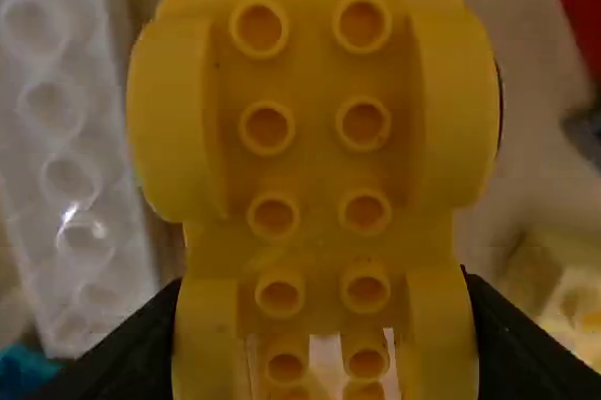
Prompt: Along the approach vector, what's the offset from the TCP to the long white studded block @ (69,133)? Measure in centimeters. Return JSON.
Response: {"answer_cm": 1.6}

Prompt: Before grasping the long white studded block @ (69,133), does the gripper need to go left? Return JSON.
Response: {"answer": true}

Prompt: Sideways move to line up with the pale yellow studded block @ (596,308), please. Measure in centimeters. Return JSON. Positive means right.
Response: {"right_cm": 6.4}

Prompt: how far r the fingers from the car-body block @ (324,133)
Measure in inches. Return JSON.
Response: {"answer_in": 1.8}

